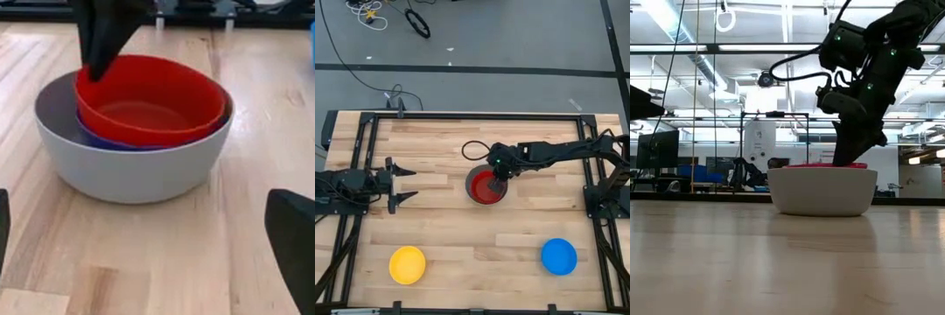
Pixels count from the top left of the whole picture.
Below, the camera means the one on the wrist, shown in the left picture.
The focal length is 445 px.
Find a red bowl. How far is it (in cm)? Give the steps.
Position in the image: (154, 103)
Edges: (78, 97), (231, 106)
Size in the image = √((231 − 78)² + (106 − 97)²) = 153 px
True size ≈ 12.5 cm
Distance = focal length × true size / size in the image = 445 × 12.5 / 153 = 36.4 cm
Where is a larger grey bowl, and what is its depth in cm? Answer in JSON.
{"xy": [130, 175], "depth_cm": 31.1}
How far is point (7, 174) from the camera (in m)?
0.38
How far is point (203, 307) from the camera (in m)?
0.26
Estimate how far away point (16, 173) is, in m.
0.38
